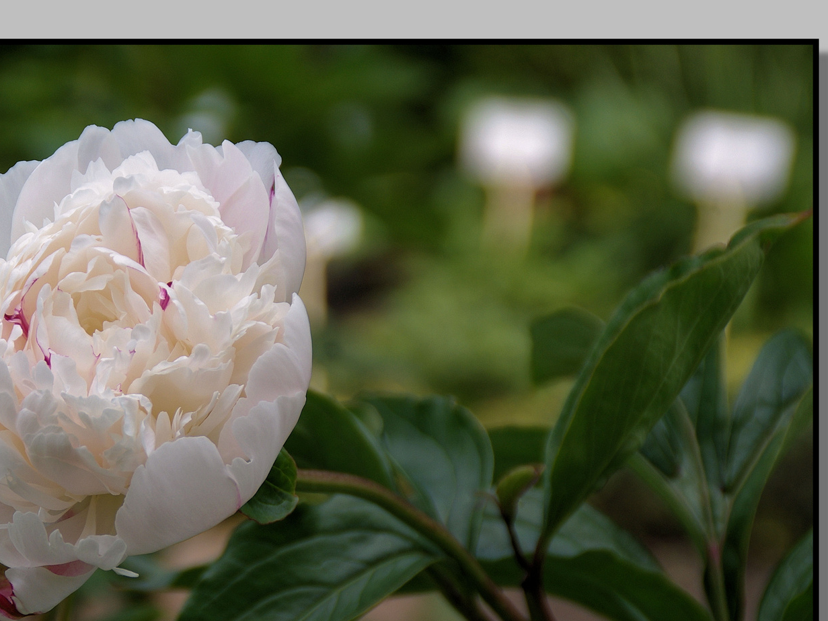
Prompt: Looking at this photo, what's the depth of the green leaf at pixel (645, 365) (centimetres)? Just the number.
Response: 46.5

Prompt: What's the camera's distance to the green stem at pixel (469, 568) (centimetres)? Just the number.
Response: 47.1

Prompt: How much distance separates the camera from the pink-tinged petal at pixel (285, 239) (centimetres)? Just the number.
Response: 42.4

Prompt: Estimate the true distance between the green leaf at pixel (645, 365) and the pink-tinged petal at pixel (285, 239). (in centimetres) Just the number.
Response: 13.1

